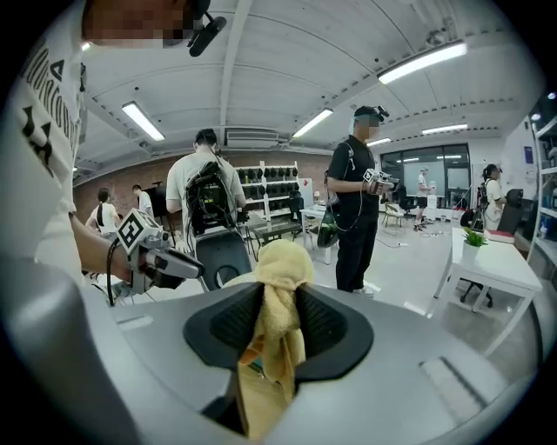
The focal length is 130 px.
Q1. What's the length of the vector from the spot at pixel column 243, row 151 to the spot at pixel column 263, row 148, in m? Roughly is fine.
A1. I'd say 0.64 m.

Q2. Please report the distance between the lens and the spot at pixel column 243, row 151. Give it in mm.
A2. I'd say 3613 mm.

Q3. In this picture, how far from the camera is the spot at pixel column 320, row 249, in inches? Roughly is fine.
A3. About 101 in from the camera.

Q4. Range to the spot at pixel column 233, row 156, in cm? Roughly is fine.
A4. I'd estimate 352 cm.

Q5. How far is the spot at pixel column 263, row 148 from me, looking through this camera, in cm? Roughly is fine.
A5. I'd estimate 382 cm.

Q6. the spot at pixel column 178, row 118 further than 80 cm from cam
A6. Yep.

